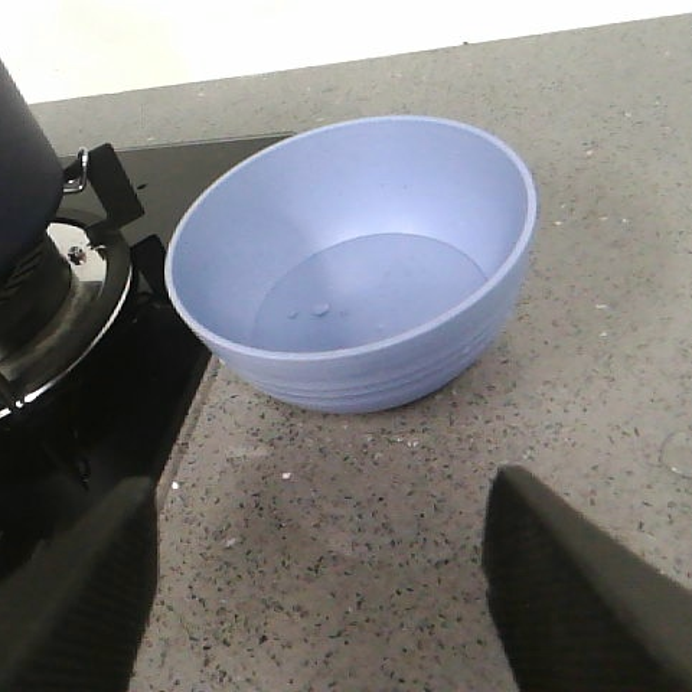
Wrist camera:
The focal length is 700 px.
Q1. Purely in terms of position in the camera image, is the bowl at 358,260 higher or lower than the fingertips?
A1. Higher.

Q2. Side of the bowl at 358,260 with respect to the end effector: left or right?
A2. Right.

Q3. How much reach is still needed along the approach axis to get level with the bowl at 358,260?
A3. Approximately 0.245 metres.

